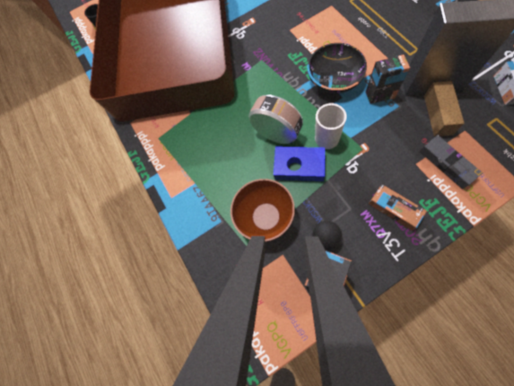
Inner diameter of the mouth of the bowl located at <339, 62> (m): 0.097 meters
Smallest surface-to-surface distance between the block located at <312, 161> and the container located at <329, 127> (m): 0.009 meters
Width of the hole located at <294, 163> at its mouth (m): 0.025 meters
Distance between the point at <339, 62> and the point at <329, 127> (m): 0.140 meters
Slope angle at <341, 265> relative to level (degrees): 0°
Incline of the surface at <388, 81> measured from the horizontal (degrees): 90°
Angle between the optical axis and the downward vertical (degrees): 21°
